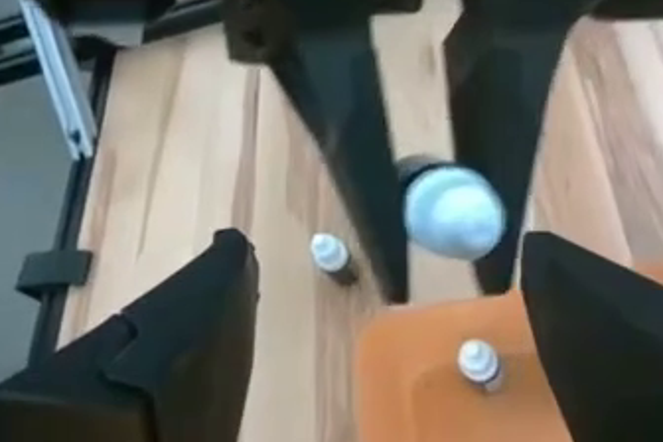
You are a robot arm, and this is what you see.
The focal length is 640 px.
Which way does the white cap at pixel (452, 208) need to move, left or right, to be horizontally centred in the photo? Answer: Left
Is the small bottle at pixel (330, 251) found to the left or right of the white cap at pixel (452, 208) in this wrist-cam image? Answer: Left
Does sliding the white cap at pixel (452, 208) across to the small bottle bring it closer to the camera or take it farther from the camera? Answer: Farther
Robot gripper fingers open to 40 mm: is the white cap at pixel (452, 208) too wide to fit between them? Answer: No
